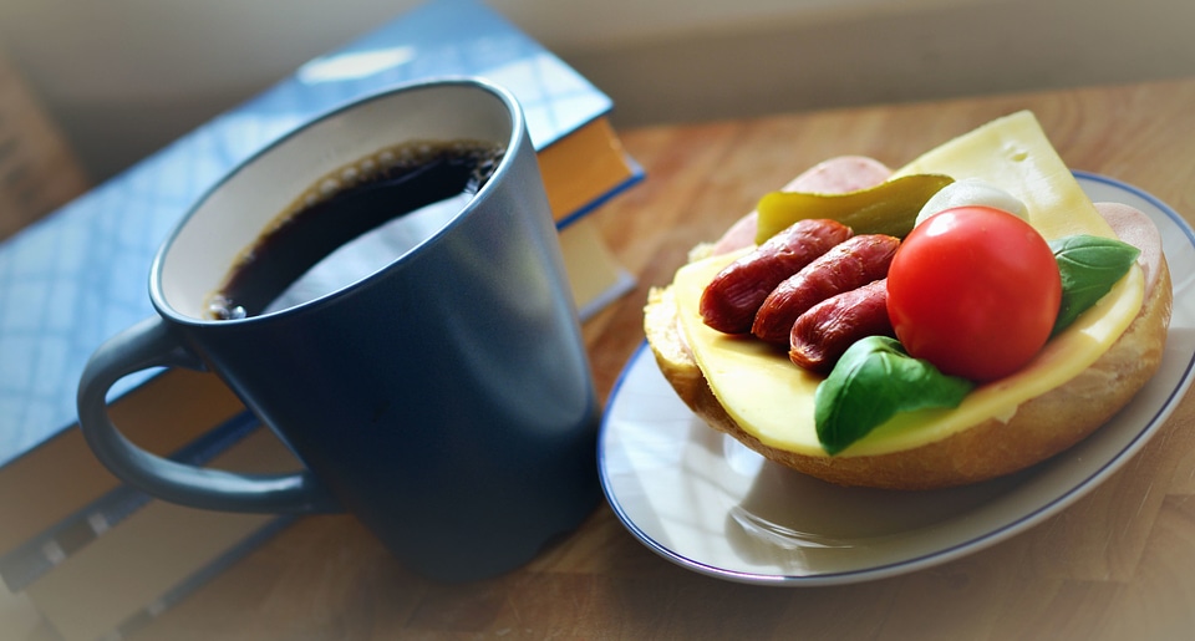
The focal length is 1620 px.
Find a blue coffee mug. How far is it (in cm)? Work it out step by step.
Pixel: (385, 351)
Opposite edges: (157, 258), (594, 437)
Span in the image = sqrt((594 - 157)^2 + (437 - 258)^2) = 472 px
Actual span: about 10.7 cm
Depth = focal length * actual span / span in the image = 1620 * 10.7 / 472 = 36.7 cm
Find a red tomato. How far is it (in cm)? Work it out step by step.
Pixel: (974, 293)
Opposite edges: (894, 257), (1052, 326)
Span in the image = sqrt((1052 - 894)^2 + (326 - 257)^2) = 172 px
Actual span: about 3.3 cm
Depth = focal length * actual span / span in the image = 1620 * 3.3 / 172 = 31.1 cm
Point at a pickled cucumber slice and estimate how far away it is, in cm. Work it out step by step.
Pixel: (853, 207)
Opposite edges: (761, 217), (952, 179)
Span in the image = sqrt((952 - 761)^2 + (217 - 179)^2) = 195 px
Actual span: about 4.4 cm
Depth = focal length * actual span / span in the image = 1620 * 4.4 / 195 = 36.6 cm
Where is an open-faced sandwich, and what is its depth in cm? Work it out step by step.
Pixel: (918, 314)
Opposite edges: (652, 351), (1168, 280)
Span in the image = sqrt((1168 - 652)^2 + (351 - 280)^2) = 521 px
Actual span: about 10.4 cm
Depth = focal length * actual span / span in the image = 1620 * 10.4 / 521 = 32.3 cm
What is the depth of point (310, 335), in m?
0.334
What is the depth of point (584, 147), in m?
0.454
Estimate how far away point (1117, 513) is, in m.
0.335
